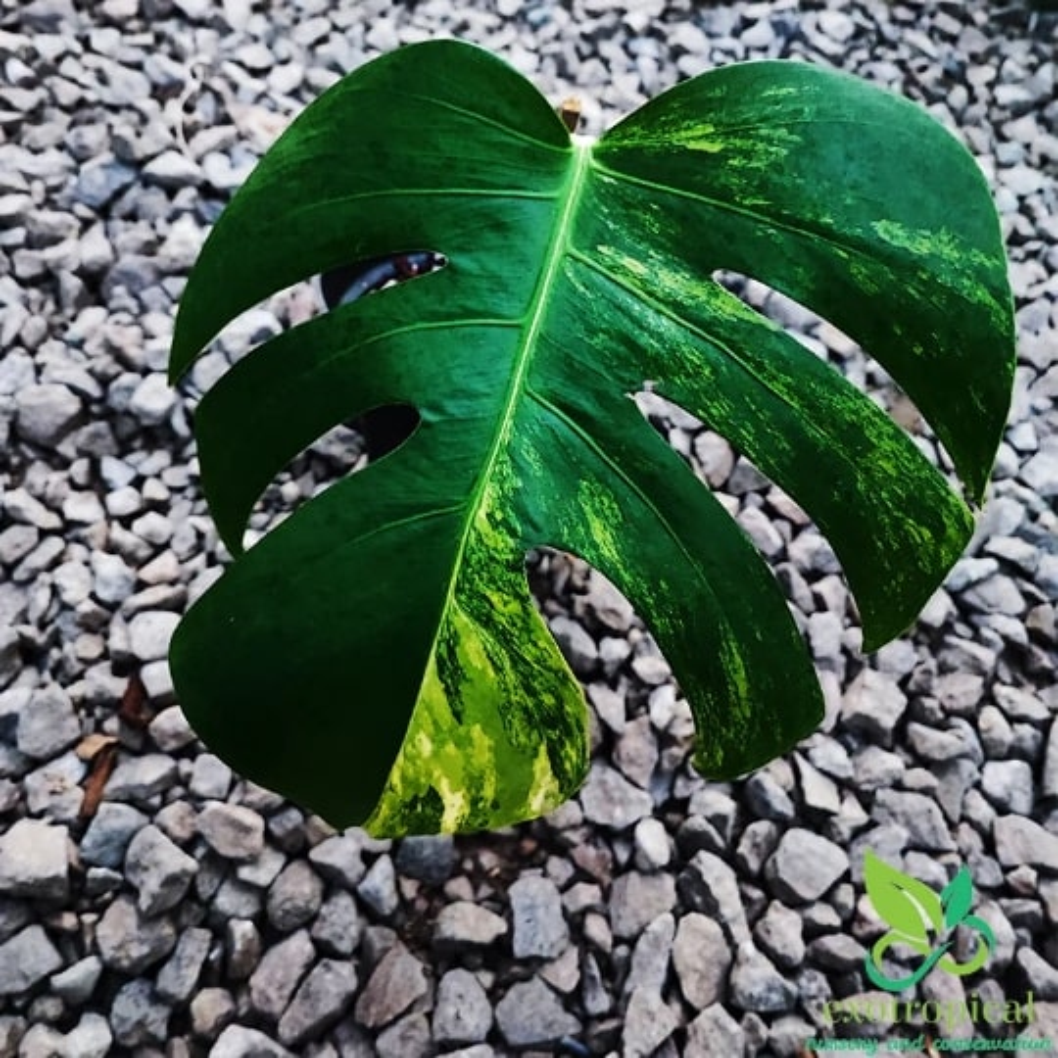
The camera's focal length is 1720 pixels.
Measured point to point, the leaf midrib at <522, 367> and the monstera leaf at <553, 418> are 1.9 cm apart.
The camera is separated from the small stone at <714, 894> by 63.7 cm.
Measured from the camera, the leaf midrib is 50.7 cm away.
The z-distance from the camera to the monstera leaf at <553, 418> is 50.2 cm.
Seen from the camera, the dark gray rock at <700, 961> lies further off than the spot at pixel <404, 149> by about 9.9 cm.
